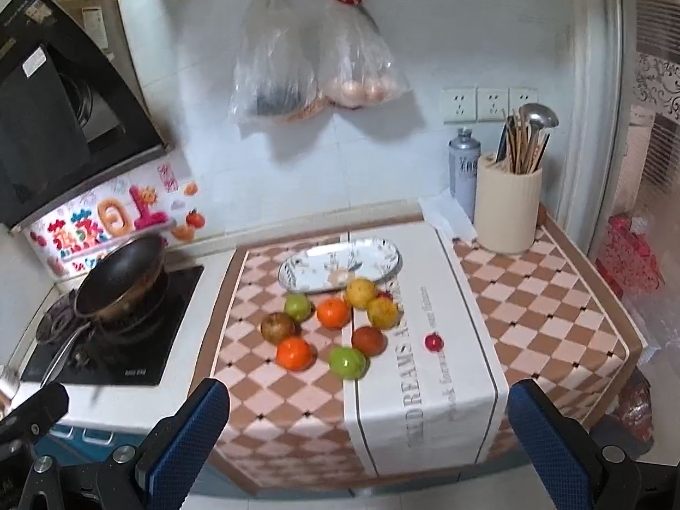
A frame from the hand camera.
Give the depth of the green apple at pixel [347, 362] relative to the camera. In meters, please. ~0.544 meters.
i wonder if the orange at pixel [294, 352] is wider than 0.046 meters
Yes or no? Yes.
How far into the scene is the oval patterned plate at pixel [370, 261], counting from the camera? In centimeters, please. ~78.4 centimeters.
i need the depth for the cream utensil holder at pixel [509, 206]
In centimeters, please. ~66.0 centimeters.
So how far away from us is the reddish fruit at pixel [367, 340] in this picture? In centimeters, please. ~57.9 centimeters.
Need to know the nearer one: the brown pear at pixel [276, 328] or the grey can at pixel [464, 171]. The brown pear.
